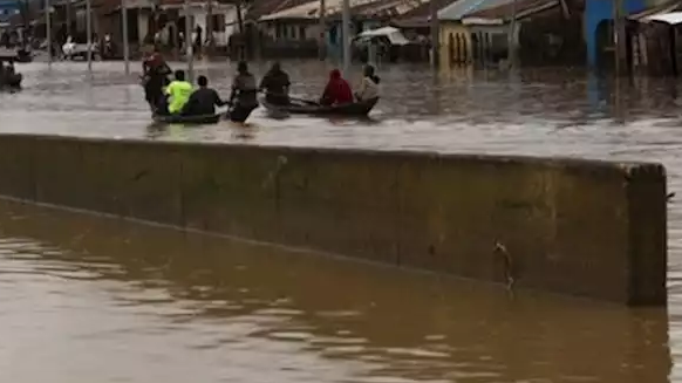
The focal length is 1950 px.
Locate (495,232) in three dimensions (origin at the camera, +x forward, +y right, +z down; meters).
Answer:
(12.23, 0.97, 0.26)

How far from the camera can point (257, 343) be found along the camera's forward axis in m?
10.8

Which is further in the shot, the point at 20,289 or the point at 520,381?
the point at 20,289

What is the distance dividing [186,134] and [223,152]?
54.9 feet

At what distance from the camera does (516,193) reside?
38.6 feet

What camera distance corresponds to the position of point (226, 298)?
12.8m

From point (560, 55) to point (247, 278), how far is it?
60.5 m

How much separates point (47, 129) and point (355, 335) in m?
26.0

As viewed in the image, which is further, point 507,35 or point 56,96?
point 507,35

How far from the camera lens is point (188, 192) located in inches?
661

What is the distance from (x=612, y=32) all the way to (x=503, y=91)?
18796 millimetres

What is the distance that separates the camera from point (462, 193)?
1241cm

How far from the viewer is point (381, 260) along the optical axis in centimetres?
1355

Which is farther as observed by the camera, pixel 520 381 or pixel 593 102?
pixel 593 102

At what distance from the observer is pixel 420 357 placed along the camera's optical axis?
10.1m

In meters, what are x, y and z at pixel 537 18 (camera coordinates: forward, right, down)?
(72.67, 7.34, -6.48)

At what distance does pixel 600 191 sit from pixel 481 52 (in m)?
66.3

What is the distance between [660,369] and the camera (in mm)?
9374

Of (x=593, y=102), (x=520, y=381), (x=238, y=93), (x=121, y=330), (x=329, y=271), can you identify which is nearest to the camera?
(x=520, y=381)

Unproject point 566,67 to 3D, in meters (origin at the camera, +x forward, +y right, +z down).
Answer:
(68.64, 7.96, -4.39)

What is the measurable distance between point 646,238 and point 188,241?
5.99 meters

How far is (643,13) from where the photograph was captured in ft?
196

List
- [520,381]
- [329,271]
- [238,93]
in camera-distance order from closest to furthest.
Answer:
[520,381], [329,271], [238,93]
